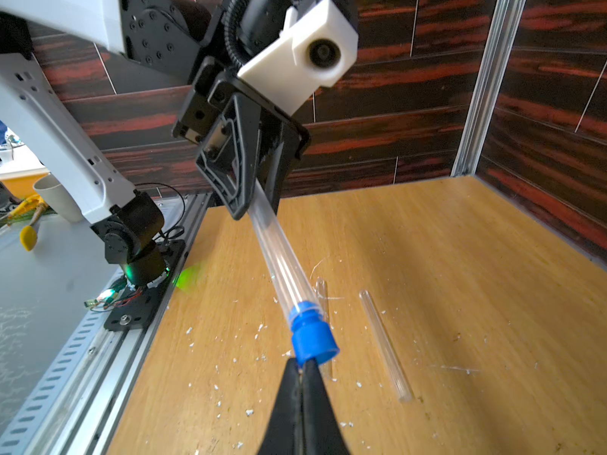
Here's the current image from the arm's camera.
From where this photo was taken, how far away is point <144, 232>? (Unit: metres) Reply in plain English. The distance from the camera to point <144, 232> is 0.40 metres.
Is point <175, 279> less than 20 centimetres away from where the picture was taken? No.
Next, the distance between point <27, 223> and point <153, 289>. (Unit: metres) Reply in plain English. A straight line from point <27, 223> to point <153, 289> would be 0.60 metres long.
